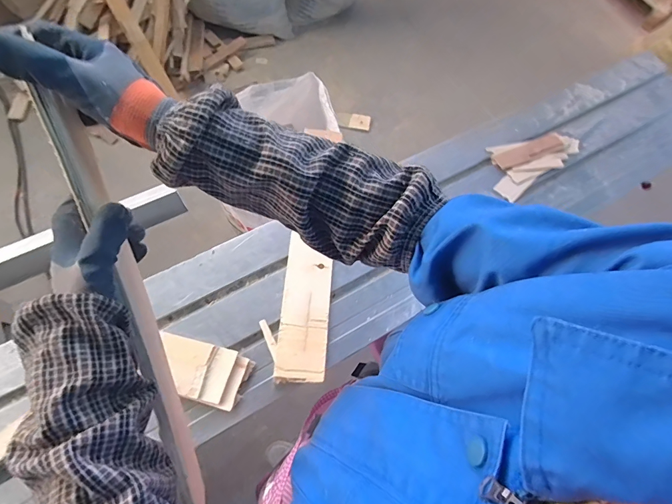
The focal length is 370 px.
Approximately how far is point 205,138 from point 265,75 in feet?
5.784

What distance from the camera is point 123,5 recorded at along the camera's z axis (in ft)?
5.367

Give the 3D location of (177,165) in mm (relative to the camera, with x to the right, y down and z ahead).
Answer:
(-130, -71, 305)

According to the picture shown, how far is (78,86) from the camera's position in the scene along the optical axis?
282 mm

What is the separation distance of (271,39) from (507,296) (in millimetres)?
2121

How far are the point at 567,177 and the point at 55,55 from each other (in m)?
0.987

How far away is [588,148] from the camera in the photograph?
928 millimetres

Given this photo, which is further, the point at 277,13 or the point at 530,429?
the point at 277,13

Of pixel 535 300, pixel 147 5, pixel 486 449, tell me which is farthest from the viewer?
pixel 147 5

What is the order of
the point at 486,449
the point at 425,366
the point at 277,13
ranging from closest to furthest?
the point at 486,449 < the point at 425,366 < the point at 277,13

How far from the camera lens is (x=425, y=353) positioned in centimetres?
27.0

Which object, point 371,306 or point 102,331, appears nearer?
point 102,331

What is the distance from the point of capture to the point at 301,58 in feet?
6.237

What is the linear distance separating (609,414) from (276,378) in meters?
0.580

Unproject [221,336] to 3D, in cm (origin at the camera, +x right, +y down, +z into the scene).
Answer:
(-20.8, 15.4, 67.5)

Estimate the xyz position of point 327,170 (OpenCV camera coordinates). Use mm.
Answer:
(-7, -75, 342)

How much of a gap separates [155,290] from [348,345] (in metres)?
0.378

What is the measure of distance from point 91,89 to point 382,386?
0.318 meters

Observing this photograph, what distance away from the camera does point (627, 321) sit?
20.5cm

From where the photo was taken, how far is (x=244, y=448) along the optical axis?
58.2 centimetres

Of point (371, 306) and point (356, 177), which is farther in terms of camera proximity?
point (371, 306)

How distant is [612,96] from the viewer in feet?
3.396

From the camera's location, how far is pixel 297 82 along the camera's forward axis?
3.114ft
